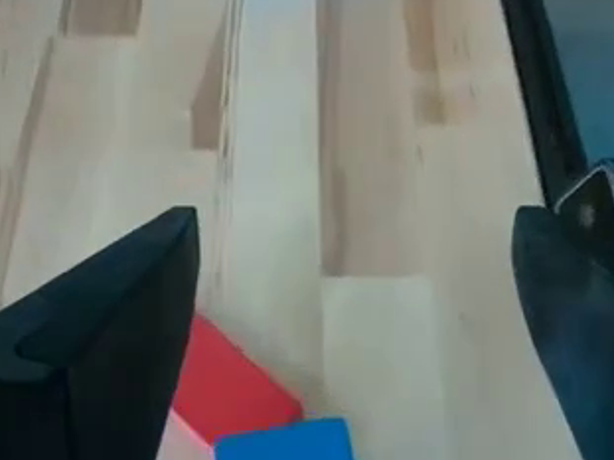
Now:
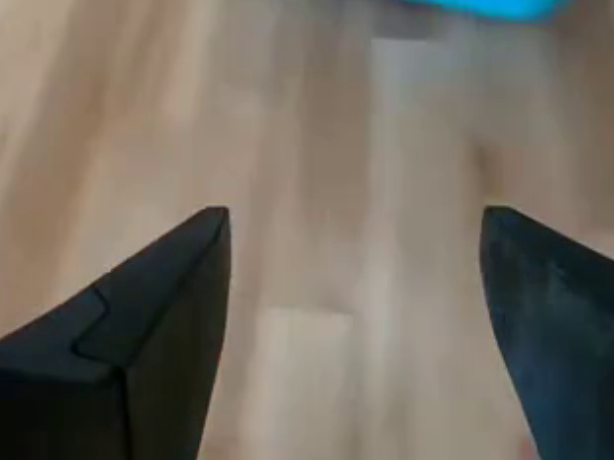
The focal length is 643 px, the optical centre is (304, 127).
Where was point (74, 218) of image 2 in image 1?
out of view
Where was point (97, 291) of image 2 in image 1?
on the gripper
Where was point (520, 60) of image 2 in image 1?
out of view
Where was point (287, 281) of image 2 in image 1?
out of view
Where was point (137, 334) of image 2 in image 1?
on the gripper
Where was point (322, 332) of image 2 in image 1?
out of view
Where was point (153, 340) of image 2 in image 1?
on the gripper
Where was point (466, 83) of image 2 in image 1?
out of view
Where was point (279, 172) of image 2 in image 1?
out of view
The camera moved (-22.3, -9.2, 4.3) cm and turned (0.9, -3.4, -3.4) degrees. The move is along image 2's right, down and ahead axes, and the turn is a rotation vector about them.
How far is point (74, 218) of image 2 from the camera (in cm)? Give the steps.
Match in image 1: out of view, so can't triangulate
Depth by eye ≈ 28.5 cm
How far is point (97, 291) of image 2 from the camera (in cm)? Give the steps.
Match in image 1: it moves with the camera, so can't triangulate
Depth by eye ≈ 7.2 cm
